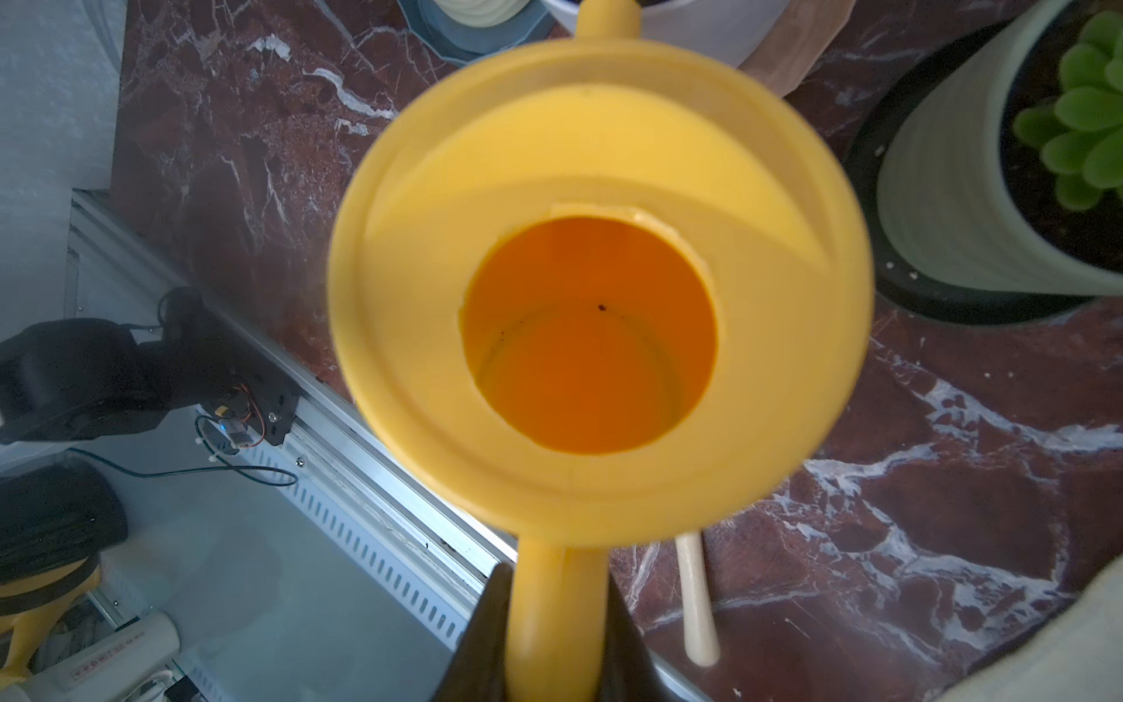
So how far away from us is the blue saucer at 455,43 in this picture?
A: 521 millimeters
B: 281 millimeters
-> B
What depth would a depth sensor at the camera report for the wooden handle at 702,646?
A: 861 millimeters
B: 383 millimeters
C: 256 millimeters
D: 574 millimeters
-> C
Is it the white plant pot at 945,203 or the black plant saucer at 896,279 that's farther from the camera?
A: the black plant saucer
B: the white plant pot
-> A
